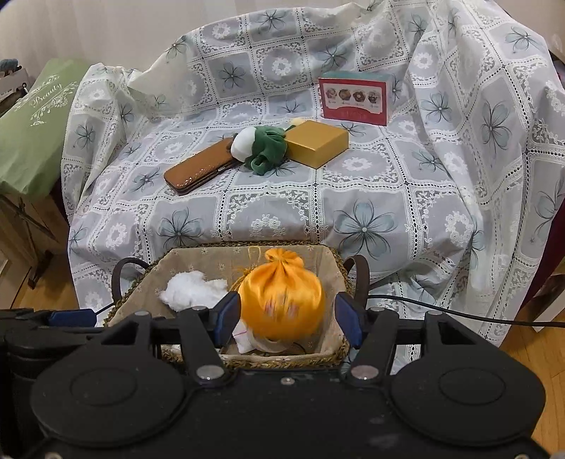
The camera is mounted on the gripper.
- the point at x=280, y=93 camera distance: 22.5 inches
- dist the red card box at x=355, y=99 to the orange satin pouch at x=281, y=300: 16.4 inches
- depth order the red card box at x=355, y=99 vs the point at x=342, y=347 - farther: the red card box at x=355, y=99
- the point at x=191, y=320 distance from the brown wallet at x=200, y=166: 14.0 inches
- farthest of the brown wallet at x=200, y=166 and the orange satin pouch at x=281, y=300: the brown wallet
